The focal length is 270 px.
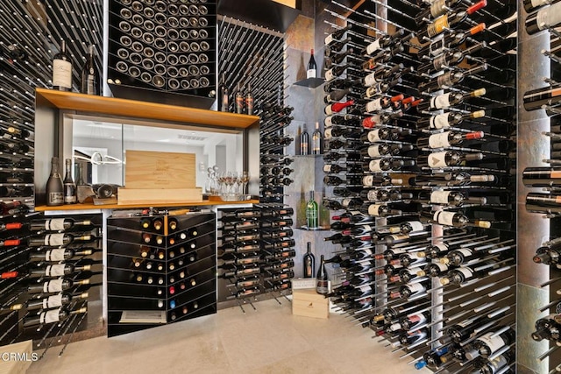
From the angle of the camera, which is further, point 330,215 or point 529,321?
point 330,215

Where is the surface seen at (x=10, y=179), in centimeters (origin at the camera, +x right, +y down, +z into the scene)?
(-159, -4, 157)

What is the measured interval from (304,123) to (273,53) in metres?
0.75

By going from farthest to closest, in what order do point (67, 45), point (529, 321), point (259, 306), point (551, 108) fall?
point (259, 306)
point (67, 45)
point (529, 321)
point (551, 108)

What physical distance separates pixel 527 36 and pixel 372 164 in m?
0.97

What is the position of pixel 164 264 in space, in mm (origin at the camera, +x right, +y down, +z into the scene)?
(-816, 548, 1877)

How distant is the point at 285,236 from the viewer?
247 centimetres

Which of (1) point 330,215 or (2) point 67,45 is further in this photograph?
(1) point 330,215

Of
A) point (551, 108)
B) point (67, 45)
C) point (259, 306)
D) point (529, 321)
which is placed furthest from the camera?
point (259, 306)

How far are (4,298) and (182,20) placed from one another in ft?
7.34

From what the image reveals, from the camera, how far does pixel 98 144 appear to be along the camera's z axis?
2.01 m

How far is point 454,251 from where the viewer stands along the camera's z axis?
135 cm

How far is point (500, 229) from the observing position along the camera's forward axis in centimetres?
140

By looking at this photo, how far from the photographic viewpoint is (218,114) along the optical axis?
2.10 meters

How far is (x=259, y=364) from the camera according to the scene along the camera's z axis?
1608mm

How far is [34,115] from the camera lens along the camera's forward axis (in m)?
1.67

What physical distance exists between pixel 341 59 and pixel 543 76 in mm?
1287

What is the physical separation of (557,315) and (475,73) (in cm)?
112

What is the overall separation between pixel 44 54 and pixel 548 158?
116 inches

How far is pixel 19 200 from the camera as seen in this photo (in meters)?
1.65

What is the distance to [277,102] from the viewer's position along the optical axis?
2637mm

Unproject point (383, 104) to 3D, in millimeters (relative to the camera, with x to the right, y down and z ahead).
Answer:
(682, -546, 1771)
